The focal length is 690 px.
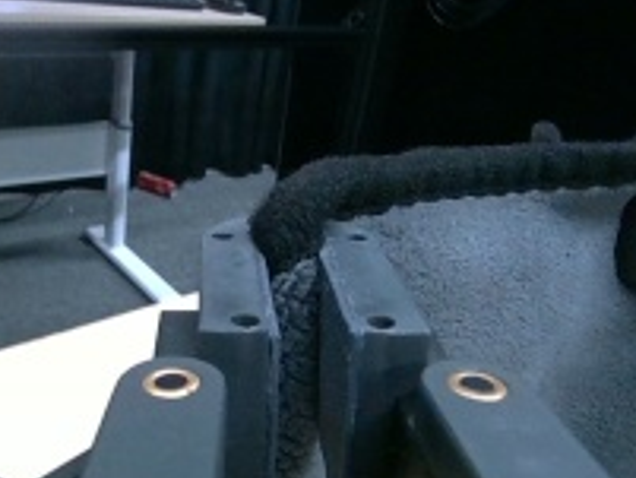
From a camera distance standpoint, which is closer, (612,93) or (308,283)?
(308,283)

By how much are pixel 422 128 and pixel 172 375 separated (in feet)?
5.192

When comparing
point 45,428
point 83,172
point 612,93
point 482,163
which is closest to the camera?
point 482,163

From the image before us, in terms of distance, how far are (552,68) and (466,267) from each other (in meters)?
1.339

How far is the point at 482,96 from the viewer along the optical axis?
58.67 inches

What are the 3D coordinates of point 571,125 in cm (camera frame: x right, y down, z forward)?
(46.2, -21.2, 135.6)

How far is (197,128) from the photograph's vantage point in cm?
241.7

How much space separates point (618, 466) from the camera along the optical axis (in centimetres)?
19.0

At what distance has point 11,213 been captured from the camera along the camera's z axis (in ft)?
6.555

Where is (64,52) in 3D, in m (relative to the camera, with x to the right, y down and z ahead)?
(-0.414, -0.306, 1.075)

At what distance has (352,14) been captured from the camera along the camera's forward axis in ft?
4.941

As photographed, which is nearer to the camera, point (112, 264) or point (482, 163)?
point (482, 163)

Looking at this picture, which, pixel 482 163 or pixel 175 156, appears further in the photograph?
pixel 175 156

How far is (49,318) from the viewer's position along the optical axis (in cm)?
156.6

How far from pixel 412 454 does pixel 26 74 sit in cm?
212.1

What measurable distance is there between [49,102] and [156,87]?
0.364 m

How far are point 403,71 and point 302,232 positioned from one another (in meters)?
1.588

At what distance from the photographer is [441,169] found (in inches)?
5.00

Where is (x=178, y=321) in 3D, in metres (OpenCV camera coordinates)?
(-0.019, 0.011, 0.091)

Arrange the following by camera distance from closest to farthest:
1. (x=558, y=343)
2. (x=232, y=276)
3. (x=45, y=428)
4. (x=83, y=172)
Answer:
1. (x=232, y=276)
2. (x=558, y=343)
3. (x=45, y=428)
4. (x=83, y=172)

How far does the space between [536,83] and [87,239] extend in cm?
125.1

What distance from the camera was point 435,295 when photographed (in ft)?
0.410

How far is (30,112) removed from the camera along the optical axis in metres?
1.990
